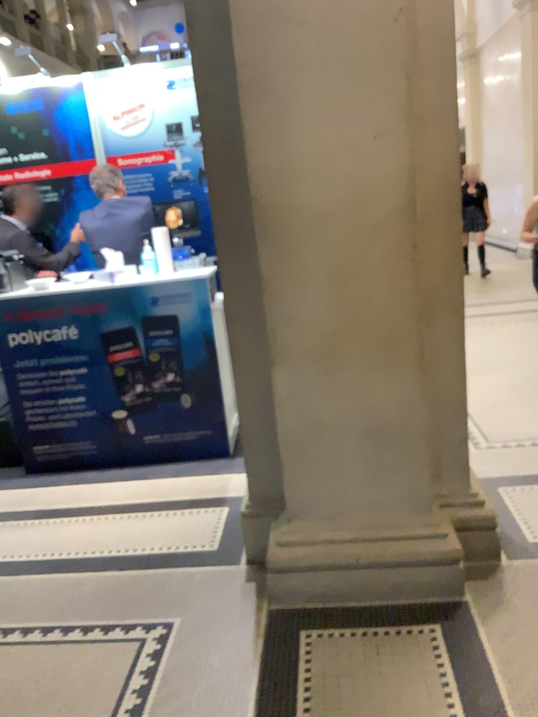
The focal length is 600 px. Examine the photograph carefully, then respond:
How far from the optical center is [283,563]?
2.26m

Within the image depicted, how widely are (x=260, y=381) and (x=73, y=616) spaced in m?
1.18

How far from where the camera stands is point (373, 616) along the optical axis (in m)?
2.17

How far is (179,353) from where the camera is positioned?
3514 millimetres

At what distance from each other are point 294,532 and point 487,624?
73cm

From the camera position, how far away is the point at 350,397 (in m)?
2.15

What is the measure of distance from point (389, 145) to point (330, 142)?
0.19 m

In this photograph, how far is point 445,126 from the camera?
2115mm

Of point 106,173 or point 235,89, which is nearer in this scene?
point 235,89

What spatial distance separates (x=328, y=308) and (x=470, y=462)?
161 cm

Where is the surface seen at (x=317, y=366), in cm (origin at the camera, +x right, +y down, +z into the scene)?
(16, 4, 213)

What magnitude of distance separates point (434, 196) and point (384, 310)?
0.47 metres

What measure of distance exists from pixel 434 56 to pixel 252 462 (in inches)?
64.8

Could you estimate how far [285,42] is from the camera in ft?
6.12

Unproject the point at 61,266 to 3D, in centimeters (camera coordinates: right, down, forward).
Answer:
(-125, -54, 361)

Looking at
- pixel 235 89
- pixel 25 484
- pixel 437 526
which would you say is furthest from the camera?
pixel 25 484

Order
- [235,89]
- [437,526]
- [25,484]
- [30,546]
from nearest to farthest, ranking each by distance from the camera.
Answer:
[235,89], [437,526], [30,546], [25,484]

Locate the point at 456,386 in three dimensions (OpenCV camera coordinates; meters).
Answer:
(0.73, 0.12, 2.37)

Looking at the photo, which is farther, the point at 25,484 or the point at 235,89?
the point at 25,484

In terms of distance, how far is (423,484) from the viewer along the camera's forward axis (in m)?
2.22

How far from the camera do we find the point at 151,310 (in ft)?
11.3

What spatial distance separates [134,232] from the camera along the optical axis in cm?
370

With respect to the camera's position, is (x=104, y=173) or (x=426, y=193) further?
(x=104, y=173)
